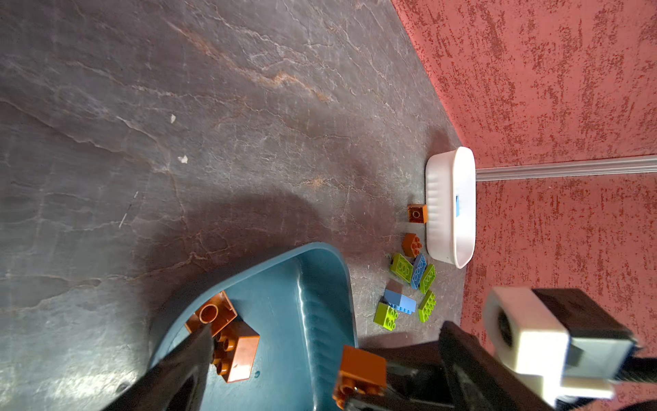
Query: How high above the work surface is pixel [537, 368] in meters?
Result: 0.204 metres
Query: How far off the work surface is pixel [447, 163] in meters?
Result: 0.051 metres
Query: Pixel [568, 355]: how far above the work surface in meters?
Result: 0.214 metres
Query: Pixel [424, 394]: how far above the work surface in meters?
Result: 0.140 metres
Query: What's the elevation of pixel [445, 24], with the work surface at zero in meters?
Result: 0.055 metres
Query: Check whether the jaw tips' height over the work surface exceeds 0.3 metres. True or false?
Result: False
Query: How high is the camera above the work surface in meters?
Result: 0.209 metres
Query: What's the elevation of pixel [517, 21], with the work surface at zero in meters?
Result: 0.158 metres
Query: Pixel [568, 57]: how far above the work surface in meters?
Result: 0.225 metres
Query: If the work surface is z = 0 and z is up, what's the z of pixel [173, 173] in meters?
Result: 0.000 metres
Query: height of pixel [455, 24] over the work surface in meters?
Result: 0.071 metres
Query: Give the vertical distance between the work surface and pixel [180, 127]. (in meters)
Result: 0.000 metres
